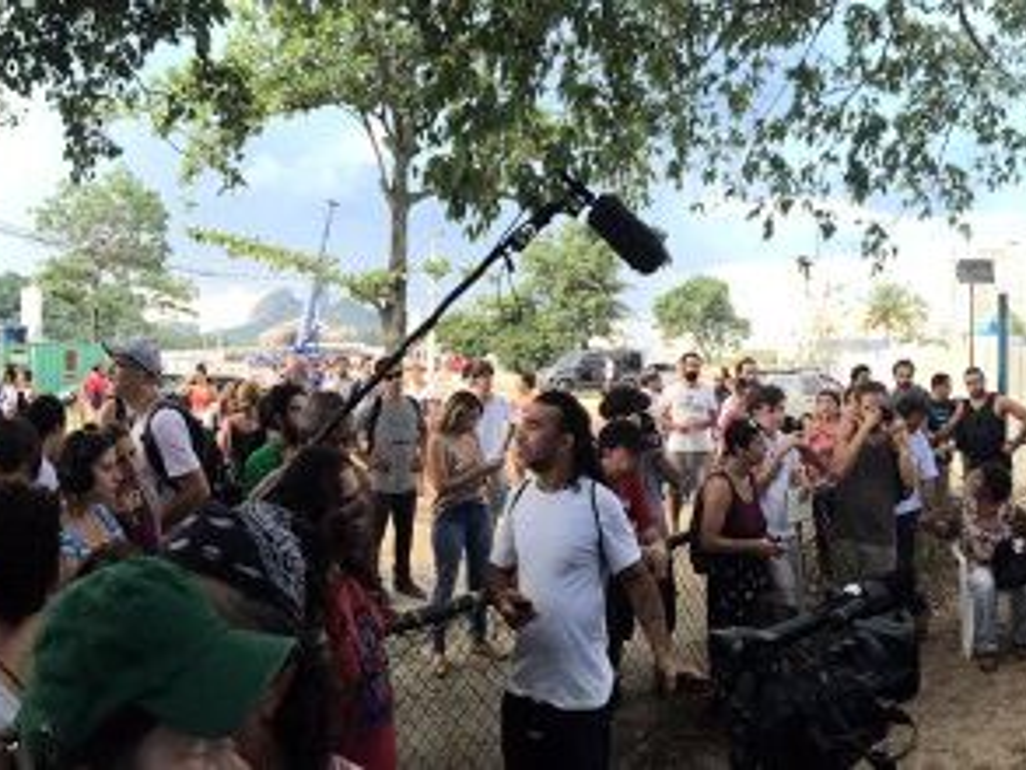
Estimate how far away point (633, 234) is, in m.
3.887
